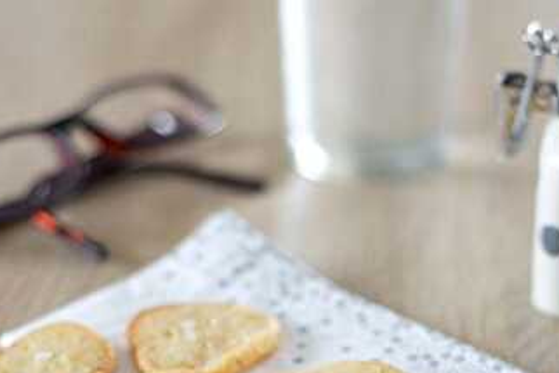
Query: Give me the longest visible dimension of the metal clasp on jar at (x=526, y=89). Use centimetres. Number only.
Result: 4.2
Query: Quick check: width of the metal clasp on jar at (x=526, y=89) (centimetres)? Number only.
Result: 1.9
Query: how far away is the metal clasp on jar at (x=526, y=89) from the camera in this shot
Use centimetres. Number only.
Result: 70.7
